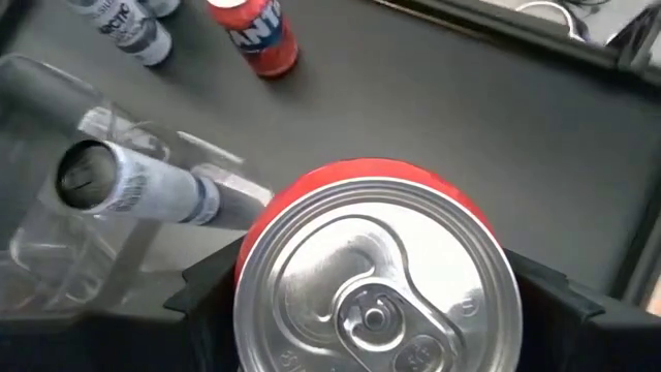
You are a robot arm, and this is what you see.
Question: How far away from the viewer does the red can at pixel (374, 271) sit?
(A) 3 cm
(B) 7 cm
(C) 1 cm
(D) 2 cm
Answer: (B) 7 cm

